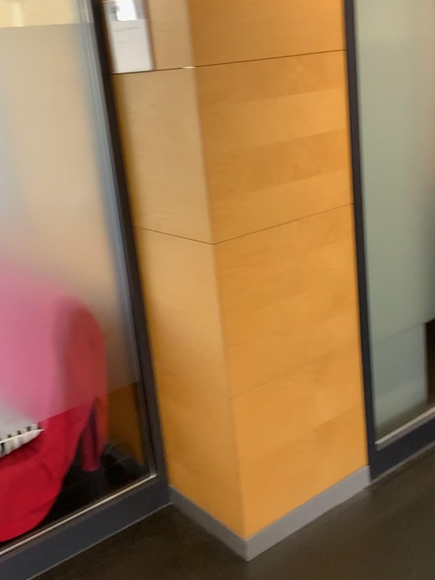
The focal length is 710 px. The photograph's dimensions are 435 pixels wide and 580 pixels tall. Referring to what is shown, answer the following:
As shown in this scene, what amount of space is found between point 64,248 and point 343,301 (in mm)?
979

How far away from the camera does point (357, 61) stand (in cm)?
251

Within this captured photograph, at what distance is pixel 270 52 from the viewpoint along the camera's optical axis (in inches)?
81.6

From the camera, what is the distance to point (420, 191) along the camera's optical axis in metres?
2.71

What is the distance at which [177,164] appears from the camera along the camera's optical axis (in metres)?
2.02

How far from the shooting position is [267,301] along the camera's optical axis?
225cm

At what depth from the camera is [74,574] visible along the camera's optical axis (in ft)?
7.83

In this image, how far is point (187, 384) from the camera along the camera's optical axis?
7.52ft

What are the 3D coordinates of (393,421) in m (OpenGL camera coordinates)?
(0.74, -0.55, -3.01)

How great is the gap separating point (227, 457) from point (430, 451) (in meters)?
1.00

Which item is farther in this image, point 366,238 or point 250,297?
point 366,238

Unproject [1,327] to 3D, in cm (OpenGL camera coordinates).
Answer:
(-68, -12, -224)

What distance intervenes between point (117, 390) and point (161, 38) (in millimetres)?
1383

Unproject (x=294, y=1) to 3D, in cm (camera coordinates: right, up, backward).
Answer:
(23, 87, -210)

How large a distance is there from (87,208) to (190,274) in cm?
47

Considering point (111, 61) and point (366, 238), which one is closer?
point (111, 61)

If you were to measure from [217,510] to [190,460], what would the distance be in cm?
18

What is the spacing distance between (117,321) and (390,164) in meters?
1.16

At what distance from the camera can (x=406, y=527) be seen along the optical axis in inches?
95.0

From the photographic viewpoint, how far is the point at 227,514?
236 cm
